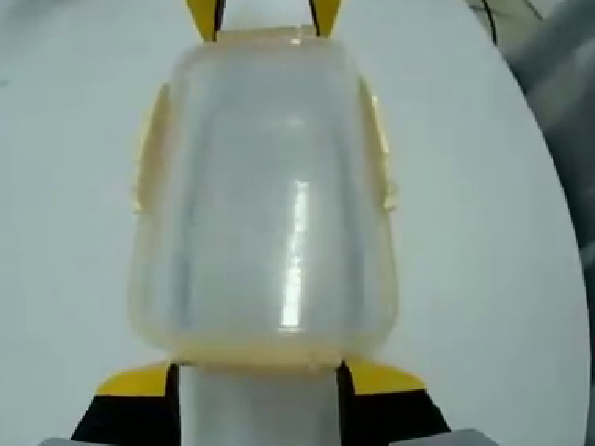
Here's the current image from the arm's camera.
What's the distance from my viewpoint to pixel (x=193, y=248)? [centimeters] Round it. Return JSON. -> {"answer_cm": 20}
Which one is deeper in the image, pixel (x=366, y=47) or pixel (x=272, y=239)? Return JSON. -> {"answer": "pixel (x=366, y=47)"}
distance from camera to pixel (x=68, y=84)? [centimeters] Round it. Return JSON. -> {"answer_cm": 27}
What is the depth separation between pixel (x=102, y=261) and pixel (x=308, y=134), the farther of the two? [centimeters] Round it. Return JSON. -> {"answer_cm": 4}
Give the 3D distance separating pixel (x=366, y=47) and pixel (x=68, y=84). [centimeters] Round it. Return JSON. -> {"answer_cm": 31}
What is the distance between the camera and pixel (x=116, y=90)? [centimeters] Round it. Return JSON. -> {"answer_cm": 26}
